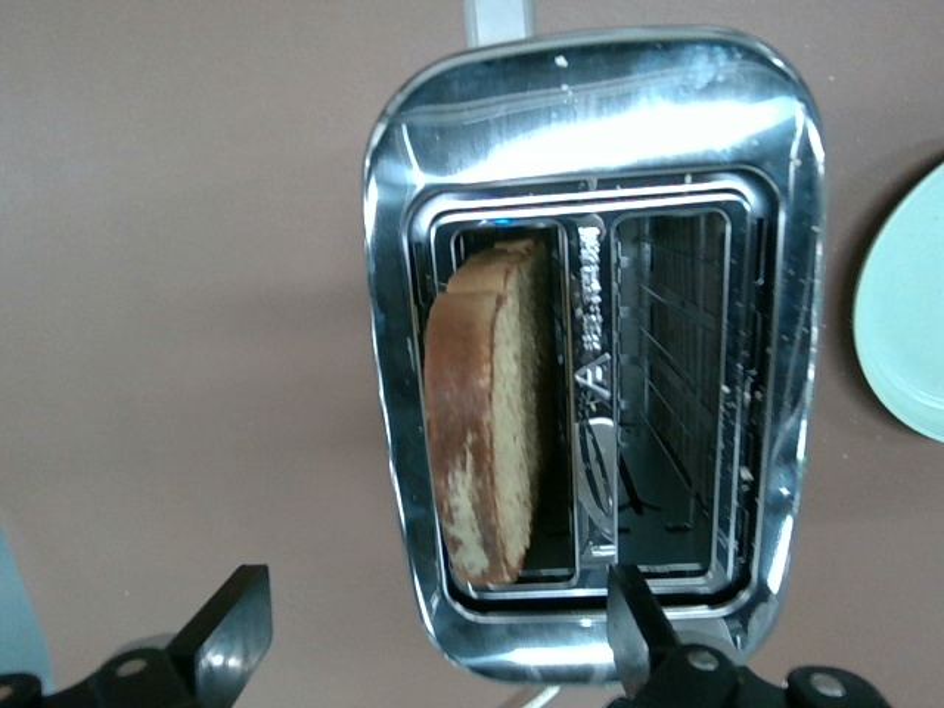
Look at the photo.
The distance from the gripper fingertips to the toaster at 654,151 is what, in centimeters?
It's 14.2cm.

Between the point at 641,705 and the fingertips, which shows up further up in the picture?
In the picture, the fingertips appear further up.

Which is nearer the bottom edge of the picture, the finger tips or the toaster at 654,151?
The finger tips are closer to the bottom edge than the toaster at 654,151.

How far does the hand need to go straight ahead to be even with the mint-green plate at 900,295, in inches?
7.8in along the approach axis.

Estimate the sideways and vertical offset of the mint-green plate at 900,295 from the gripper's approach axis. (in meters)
It's 0.274m to the right and 0.086m up in the gripper's frame.

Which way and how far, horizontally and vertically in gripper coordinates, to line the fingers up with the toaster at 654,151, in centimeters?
To center the toaster at 654,151 on the tool axis, the gripper moves 6.5cm to the right and 12.5cm up.

